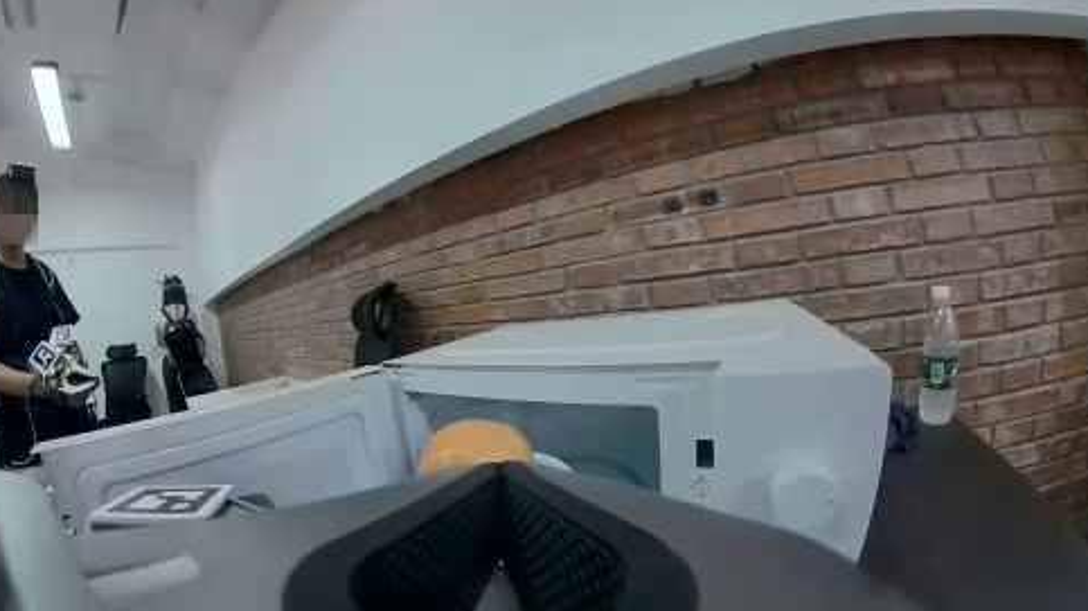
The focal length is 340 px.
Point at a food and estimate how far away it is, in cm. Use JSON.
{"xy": [474, 449], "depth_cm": 24.0}
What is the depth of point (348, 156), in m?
1.012
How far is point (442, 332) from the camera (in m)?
1.016
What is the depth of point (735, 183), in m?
0.545
